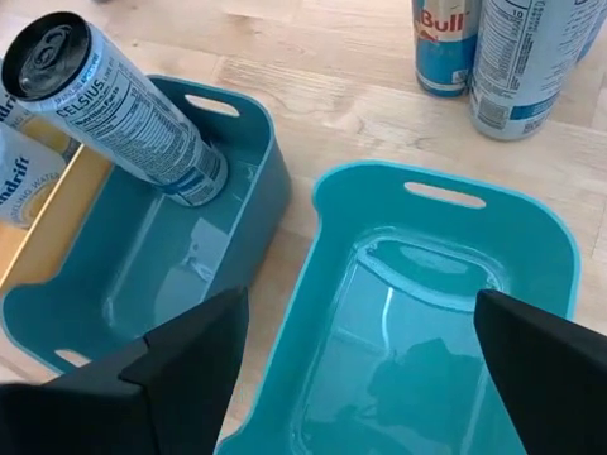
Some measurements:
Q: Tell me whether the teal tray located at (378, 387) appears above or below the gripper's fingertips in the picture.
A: Below.
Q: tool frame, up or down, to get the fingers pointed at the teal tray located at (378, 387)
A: Down.
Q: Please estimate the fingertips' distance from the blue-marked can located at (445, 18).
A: Approximately 20.9 cm.
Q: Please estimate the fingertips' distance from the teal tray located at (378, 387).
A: Approximately 18.5 cm.
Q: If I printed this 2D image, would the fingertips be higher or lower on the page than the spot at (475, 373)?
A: Higher.
